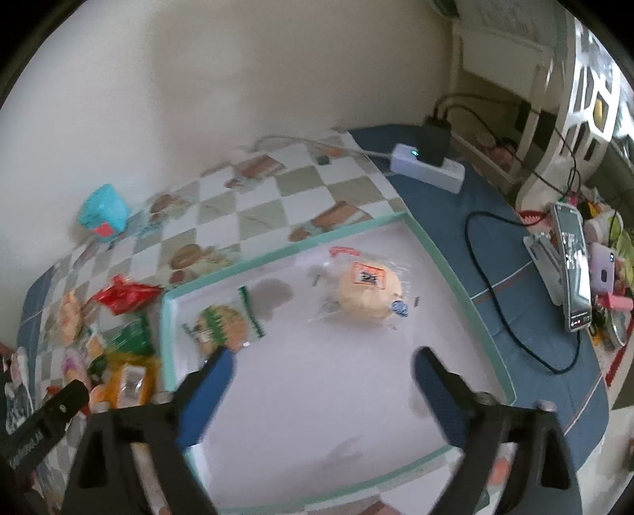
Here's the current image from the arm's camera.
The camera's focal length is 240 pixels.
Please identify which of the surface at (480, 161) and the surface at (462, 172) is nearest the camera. the surface at (462, 172)
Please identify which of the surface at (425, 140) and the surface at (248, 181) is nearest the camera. the surface at (425, 140)
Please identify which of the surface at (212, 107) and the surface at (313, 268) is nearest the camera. the surface at (313, 268)
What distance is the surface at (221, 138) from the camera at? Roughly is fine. 37 centimeters
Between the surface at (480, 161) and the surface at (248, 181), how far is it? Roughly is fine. 43 centimeters
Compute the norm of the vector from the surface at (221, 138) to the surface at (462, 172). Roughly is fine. 41 centimeters
